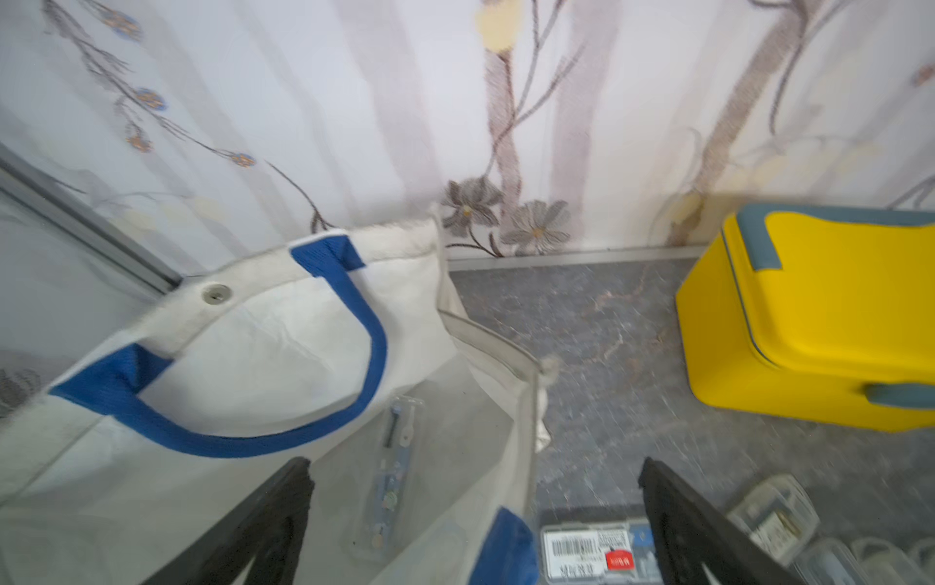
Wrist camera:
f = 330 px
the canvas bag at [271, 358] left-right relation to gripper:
Left.
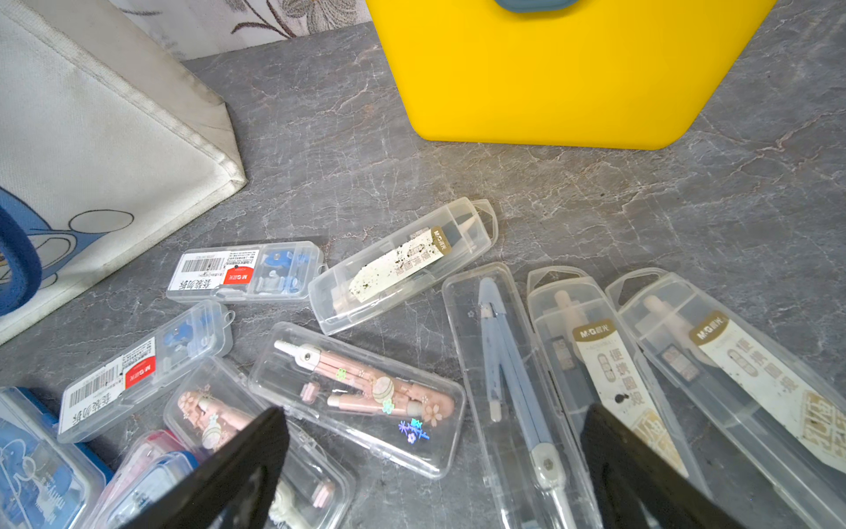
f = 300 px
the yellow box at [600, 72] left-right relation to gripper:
Right.
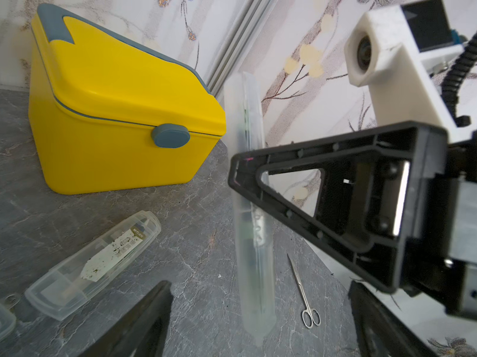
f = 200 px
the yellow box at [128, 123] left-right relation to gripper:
Left.
